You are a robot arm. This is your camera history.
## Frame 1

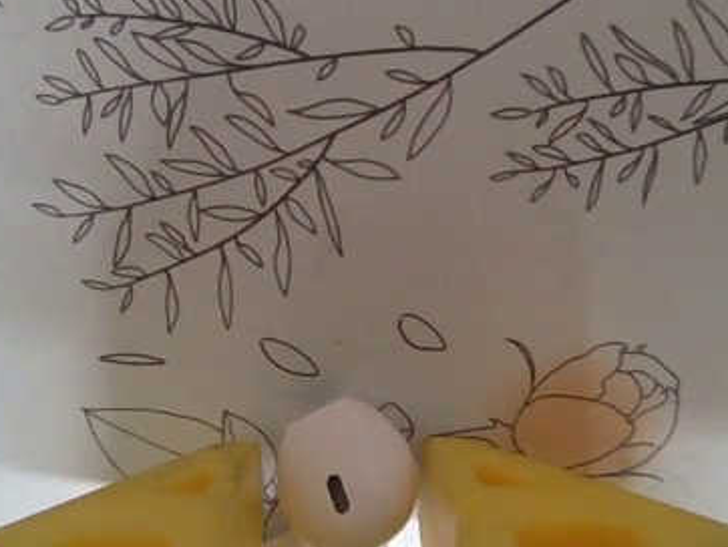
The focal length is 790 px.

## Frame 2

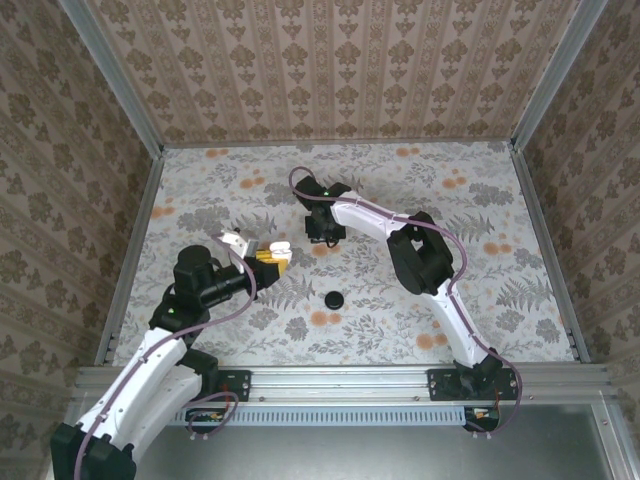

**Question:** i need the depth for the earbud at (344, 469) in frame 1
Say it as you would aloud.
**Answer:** Nine centimetres.

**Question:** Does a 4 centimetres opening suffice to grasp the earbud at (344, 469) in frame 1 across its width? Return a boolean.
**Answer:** True

